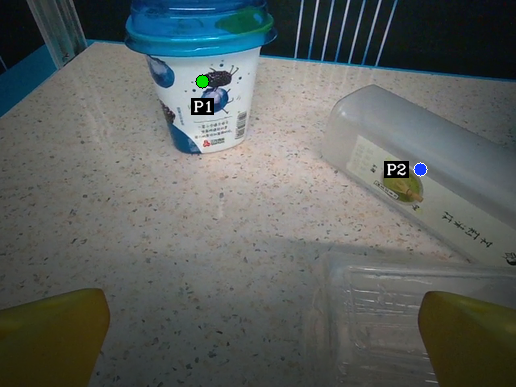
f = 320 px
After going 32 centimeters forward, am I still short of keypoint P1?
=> Nope
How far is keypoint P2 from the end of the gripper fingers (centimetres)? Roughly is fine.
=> 15 centimeters
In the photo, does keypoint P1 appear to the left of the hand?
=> Yep
